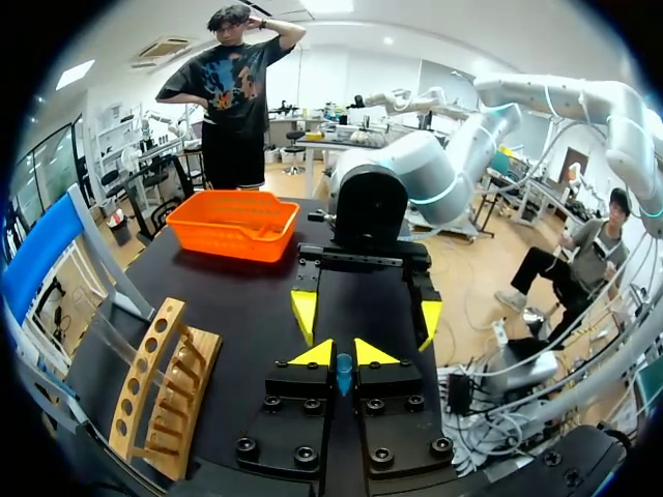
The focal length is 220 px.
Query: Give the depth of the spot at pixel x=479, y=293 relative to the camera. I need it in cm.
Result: I'd estimate 145.5 cm.
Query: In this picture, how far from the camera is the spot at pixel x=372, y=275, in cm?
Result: I'd say 42.0 cm.
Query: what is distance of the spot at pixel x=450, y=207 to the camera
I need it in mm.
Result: That's 317 mm.
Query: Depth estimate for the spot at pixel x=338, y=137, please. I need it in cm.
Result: Depth: 153.3 cm.
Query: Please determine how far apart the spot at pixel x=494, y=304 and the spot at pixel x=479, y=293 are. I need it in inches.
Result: roughly 6.4 in
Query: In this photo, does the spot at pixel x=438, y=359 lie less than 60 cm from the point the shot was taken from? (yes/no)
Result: no
